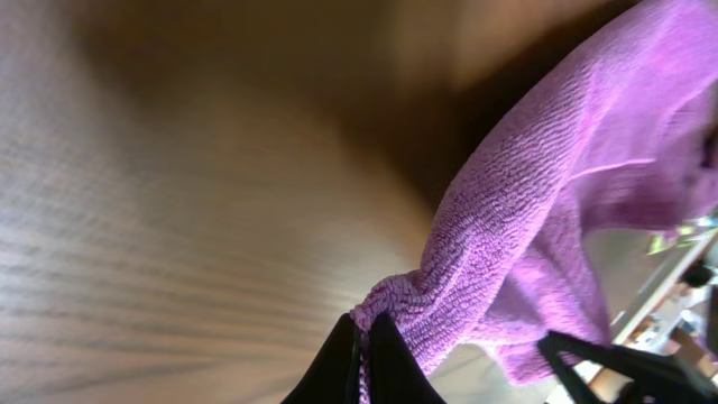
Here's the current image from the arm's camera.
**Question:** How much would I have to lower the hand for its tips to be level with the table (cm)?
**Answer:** approximately 6.1 cm

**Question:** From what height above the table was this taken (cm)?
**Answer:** approximately 10.9 cm

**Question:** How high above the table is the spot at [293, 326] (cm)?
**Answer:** approximately 0.0 cm

